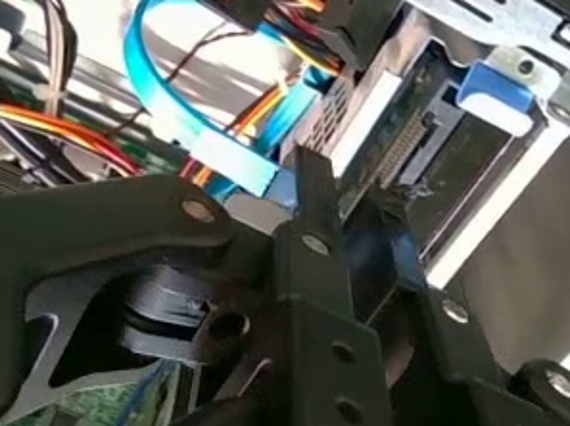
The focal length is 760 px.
<question>How far does the camera sit from the spot at pixel (39,283)? Use a full sentence.</question>
<answer>Looking through the camera, the spot at pixel (39,283) is about 8.4cm away.</answer>
<question>What is the distance between the camera and the spot at pixel (438,386)? Use a full sentence.</question>
<answer>Looking through the camera, the spot at pixel (438,386) is about 10.8cm away.</answer>
<question>Camera distance of the spot at pixel (267,267)? Use a full sentence.</question>
<answer>From where the picture was taken, the spot at pixel (267,267) is about 11.4cm away.</answer>
<question>Looking at this photo, what's the depth of the spot at pixel (457,275)? Use a full sentence.</question>
<answer>The range from the camera to the spot at pixel (457,275) is 33.0cm.</answer>
